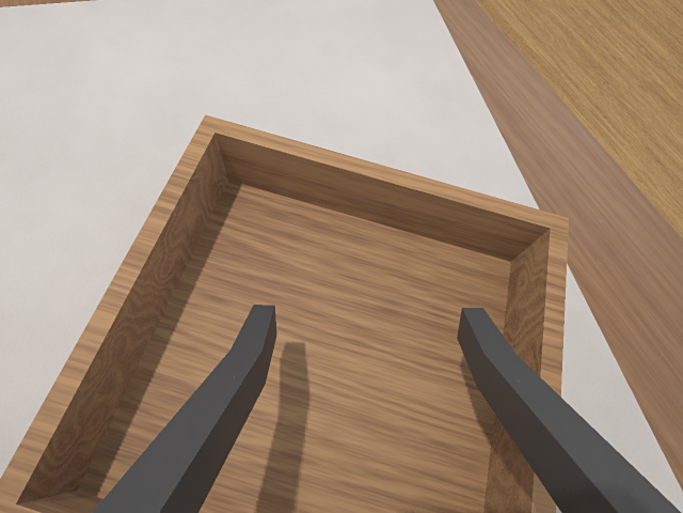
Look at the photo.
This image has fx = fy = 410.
The depth of the surface at (345, 127) is 22.9 centimeters.
The depth of the tray at (342, 346) is 17.6 centimeters.
The depth of the surface at (132, 207) is 19.7 centimeters.
The depth of the surface at (46, 246) is 18.6 centimeters.
